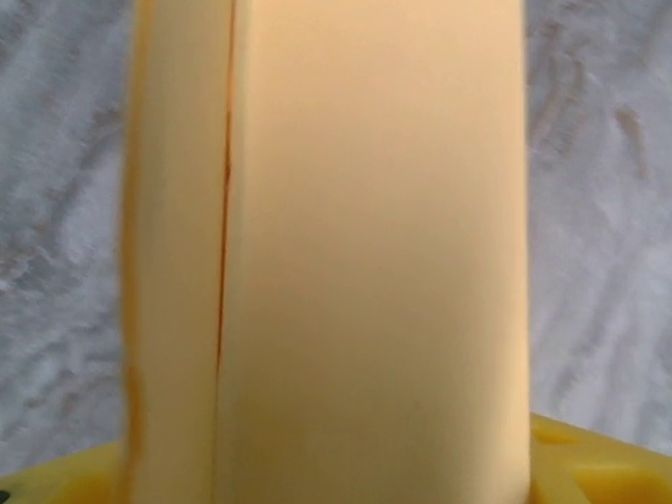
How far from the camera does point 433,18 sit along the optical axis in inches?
2.32

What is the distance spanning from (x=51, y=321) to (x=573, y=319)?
205 mm

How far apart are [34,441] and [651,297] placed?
234 millimetres

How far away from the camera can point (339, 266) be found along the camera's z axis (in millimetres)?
58

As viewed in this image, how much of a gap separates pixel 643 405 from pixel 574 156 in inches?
2.90

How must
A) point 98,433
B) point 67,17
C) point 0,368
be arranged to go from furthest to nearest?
point 67,17 → point 0,368 → point 98,433

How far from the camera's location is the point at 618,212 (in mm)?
156

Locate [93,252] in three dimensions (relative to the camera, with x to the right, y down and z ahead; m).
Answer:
(-0.102, 0.000, 0.233)

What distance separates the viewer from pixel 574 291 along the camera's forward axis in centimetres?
15.8

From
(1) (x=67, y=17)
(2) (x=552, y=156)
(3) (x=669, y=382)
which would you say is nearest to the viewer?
(3) (x=669, y=382)

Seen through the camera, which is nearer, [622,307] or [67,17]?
[622,307]

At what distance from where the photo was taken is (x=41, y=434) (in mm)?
228

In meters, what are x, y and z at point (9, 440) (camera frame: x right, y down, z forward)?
(-0.136, 0.078, 0.234)

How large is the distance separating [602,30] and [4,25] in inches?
11.23

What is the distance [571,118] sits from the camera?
0.166 m

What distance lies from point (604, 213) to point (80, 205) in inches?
8.17

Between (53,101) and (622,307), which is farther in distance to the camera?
(53,101)

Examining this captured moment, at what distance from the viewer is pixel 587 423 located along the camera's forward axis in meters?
0.151

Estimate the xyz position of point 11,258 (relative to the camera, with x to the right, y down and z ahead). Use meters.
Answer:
(-0.146, 0.003, 0.252)

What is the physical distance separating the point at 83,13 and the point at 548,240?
0.781 feet

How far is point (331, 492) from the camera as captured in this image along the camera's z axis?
0.192 feet

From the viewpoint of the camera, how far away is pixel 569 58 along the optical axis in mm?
169

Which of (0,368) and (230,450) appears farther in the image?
(0,368)
